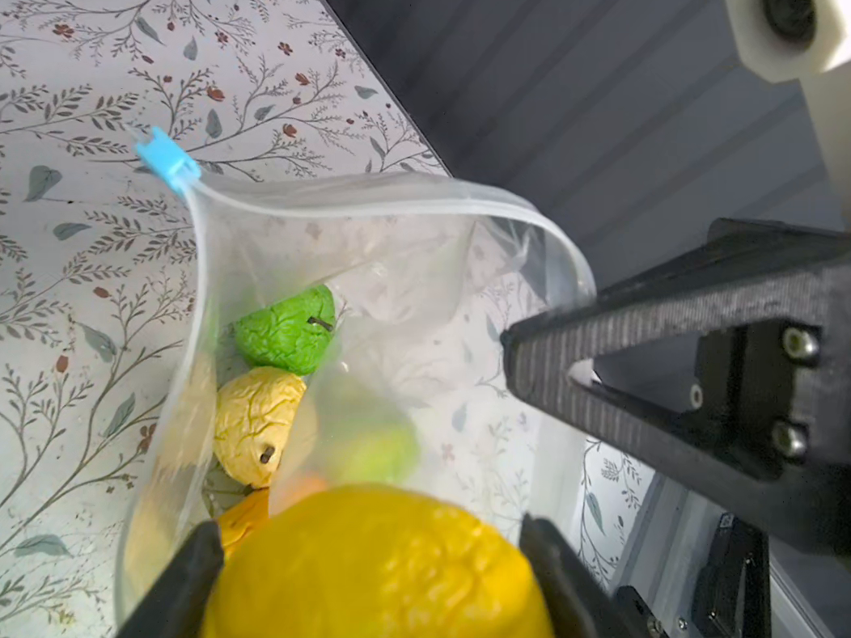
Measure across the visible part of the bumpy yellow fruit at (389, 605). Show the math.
Real span: about 4.6 cm
Endpoints: (207, 605), (544, 605)
Span in pixels = 544 - 207 = 337 px
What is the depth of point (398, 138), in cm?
61.0
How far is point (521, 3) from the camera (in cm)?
57.9
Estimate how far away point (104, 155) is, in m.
0.415
